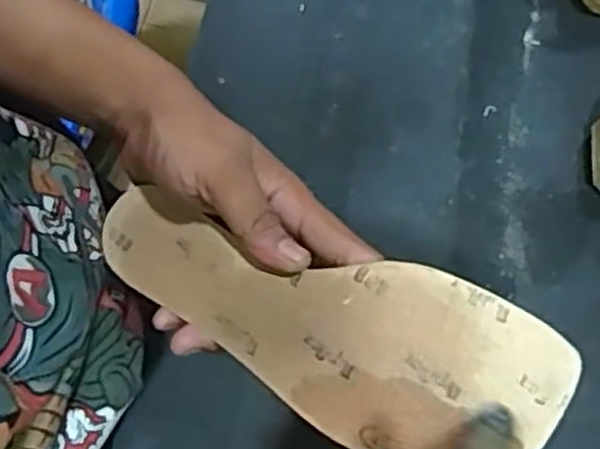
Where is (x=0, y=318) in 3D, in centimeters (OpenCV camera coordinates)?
(-13.2, 4.1, 35.3)

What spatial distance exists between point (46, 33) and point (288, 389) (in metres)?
0.220

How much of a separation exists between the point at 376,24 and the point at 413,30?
0.103 feet

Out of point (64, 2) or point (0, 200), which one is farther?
point (64, 2)

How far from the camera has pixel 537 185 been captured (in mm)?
639

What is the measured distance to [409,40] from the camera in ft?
2.122

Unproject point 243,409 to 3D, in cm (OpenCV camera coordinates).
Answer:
(-3.9, 12.9, 55.8)

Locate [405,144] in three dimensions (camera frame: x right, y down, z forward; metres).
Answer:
(0.085, -0.064, 0.624)

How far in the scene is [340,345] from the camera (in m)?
0.356

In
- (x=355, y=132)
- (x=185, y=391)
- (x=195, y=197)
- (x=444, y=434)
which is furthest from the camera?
(x=355, y=132)

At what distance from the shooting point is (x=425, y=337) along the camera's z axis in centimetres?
34.2

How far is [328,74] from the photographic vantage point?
2.108 ft

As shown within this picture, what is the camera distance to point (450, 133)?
626 mm

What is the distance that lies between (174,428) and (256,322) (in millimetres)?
215

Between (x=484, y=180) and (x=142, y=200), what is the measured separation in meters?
0.334

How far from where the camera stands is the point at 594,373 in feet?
1.908

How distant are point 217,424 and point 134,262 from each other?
190 mm

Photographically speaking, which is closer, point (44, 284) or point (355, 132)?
point (44, 284)

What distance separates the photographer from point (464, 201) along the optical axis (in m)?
0.624

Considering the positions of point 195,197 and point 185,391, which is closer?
point 195,197

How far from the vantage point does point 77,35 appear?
0.405m

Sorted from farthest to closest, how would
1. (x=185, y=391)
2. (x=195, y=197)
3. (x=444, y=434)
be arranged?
(x=185, y=391), (x=195, y=197), (x=444, y=434)

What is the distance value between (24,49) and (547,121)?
433mm
